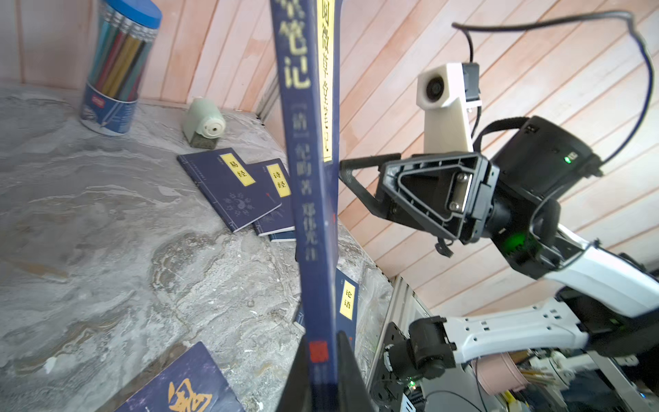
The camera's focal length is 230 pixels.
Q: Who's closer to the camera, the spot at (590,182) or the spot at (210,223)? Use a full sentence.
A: Between the spot at (590,182) and the spot at (210,223), the one closer to the camera is the spot at (210,223).
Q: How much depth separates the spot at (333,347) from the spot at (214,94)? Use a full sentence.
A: The depth gap between the spot at (333,347) and the farther spot at (214,94) is 57.3 centimeters.
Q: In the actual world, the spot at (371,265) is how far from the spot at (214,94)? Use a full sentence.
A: A straight line from the spot at (371,265) to the spot at (214,94) would be 63.9 centimeters long.
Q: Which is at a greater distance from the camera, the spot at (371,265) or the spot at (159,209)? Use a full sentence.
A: When the spot at (371,265) and the spot at (159,209) are compared by camera distance, the farther is the spot at (371,265).
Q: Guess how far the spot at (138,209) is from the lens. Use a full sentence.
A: As far as I can tell, the spot at (138,209) is 35.0 centimeters from the camera.
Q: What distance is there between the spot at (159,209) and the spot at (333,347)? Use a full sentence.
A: The Euclidean distance from the spot at (159,209) to the spot at (333,347) measures 40.7 centimeters.
